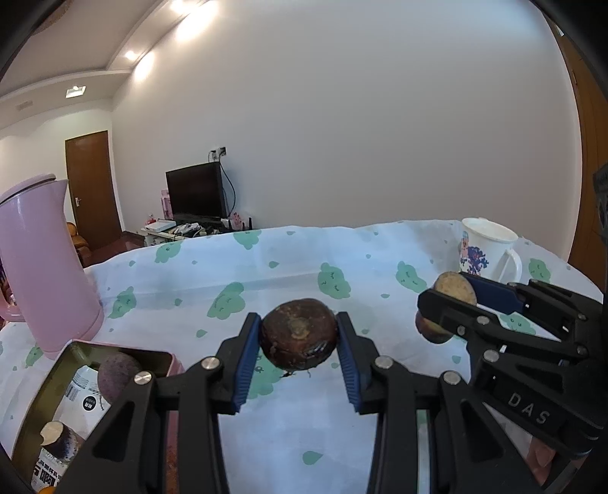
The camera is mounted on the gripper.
If a robot that mixes up left and right were told to grab the one on the right in this view, which of the purplish round fruit located at column 117, row 374 or the dark brown round fruit located at column 298, row 338 would it grab?
The purplish round fruit.
Which way should the camera pan to push the purplish round fruit located at column 117, row 374 further from the centre of the view, right or left?
Right.
